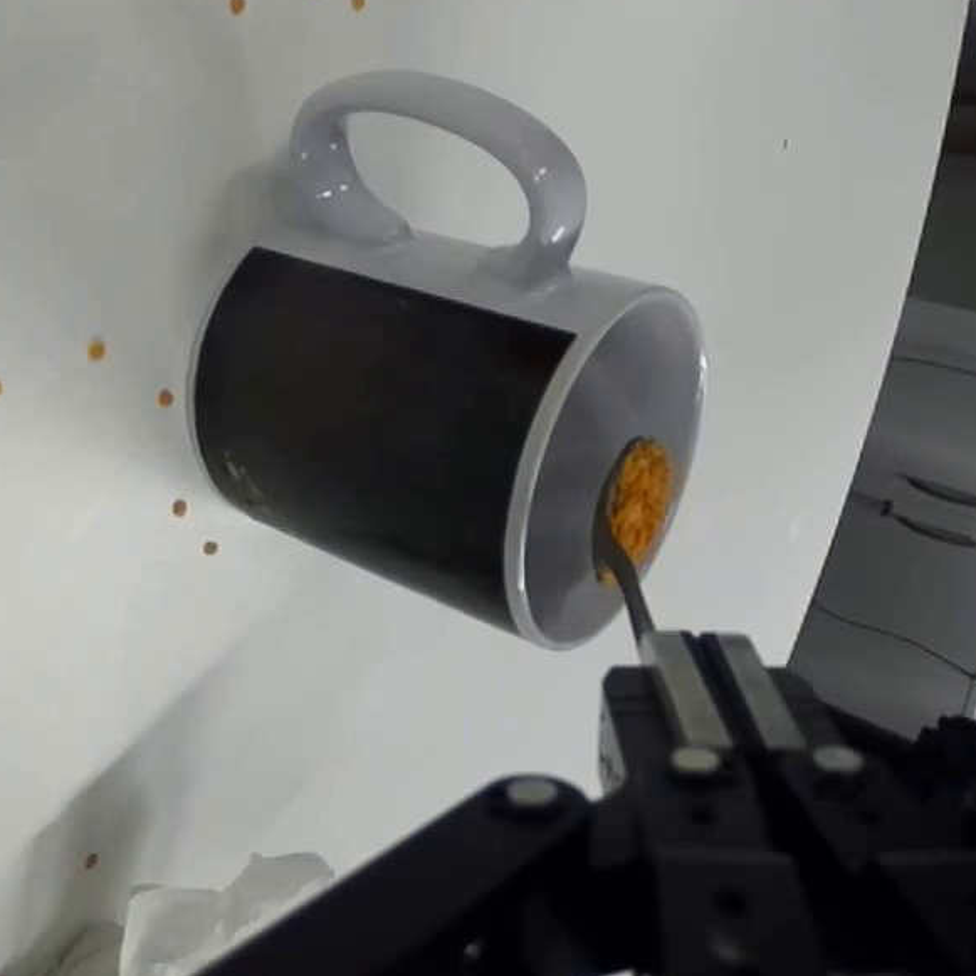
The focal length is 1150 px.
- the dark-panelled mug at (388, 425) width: 12.2 cm
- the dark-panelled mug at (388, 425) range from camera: 24.5 cm
